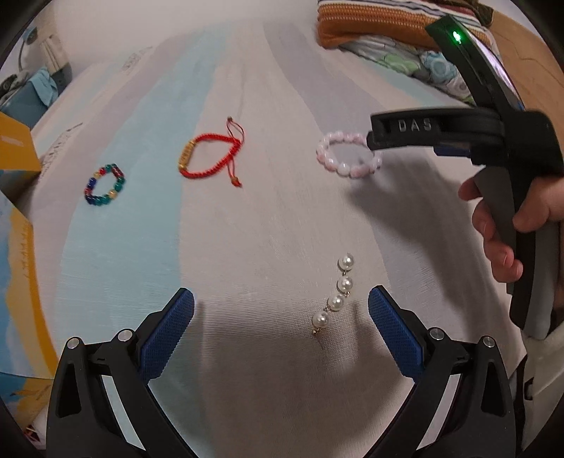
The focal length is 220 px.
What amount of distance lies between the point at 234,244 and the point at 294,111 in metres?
0.203

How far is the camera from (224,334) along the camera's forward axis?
0.406 feet

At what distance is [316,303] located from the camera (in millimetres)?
136

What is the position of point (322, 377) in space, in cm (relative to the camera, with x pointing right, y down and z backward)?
(2.7, 9.2, -11.3)

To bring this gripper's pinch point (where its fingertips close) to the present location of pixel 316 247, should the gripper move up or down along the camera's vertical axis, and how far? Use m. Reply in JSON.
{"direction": "up", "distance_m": 0.023}

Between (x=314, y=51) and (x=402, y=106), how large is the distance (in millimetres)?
387

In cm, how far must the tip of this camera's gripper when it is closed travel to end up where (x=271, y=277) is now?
1.5

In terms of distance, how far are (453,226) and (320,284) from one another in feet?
0.537

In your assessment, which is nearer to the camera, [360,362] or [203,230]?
[360,362]

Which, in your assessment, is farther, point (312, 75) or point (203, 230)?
point (312, 75)

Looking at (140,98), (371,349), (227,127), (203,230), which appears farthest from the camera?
(140,98)

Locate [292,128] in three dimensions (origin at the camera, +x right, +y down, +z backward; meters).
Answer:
(0.014, -0.118, -0.229)

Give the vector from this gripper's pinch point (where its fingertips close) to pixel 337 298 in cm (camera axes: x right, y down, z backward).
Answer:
(3.8, 1.0, -0.7)

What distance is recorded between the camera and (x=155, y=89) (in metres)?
0.328

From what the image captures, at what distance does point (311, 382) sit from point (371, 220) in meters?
0.132

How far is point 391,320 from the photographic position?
0.083m

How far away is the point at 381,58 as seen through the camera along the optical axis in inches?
19.45

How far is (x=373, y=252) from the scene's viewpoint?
0.157 meters

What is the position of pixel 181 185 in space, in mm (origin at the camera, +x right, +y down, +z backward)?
(-89, -41, -179)

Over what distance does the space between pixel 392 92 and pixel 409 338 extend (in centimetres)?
49.1

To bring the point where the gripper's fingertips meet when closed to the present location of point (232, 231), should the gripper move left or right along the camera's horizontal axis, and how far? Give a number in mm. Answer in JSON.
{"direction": "left", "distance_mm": 35}

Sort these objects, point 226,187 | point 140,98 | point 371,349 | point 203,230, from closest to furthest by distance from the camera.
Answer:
point 371,349
point 203,230
point 226,187
point 140,98

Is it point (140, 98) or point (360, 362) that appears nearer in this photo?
point (360, 362)

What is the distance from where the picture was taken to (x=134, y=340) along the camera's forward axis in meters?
0.061

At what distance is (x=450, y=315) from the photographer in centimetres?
13.2

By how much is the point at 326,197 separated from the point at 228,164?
9.5 cm

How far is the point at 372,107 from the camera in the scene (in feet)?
0.944
